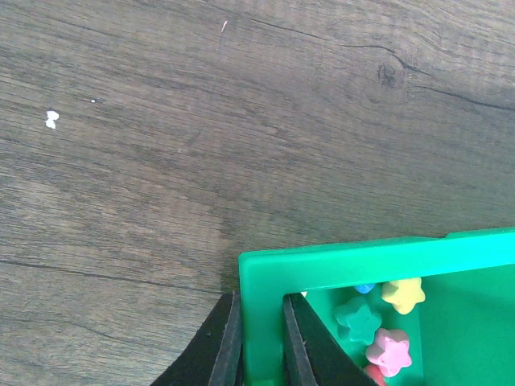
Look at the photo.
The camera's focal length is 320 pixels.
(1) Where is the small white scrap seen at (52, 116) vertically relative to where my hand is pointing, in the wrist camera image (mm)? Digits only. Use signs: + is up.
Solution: 44
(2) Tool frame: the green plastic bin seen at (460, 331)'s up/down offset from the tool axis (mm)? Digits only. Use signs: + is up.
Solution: -47
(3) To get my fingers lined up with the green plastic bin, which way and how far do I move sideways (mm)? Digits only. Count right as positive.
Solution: 92
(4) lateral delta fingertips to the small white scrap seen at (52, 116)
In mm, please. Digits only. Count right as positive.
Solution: -96
